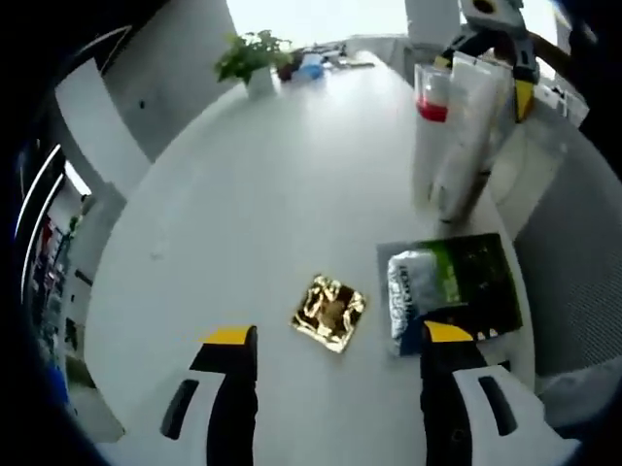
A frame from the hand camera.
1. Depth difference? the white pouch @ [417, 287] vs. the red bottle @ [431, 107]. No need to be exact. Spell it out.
five centimetres
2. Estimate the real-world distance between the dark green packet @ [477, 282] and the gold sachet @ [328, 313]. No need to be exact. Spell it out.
sixteen centimetres
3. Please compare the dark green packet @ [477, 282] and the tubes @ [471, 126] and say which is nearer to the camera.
the tubes
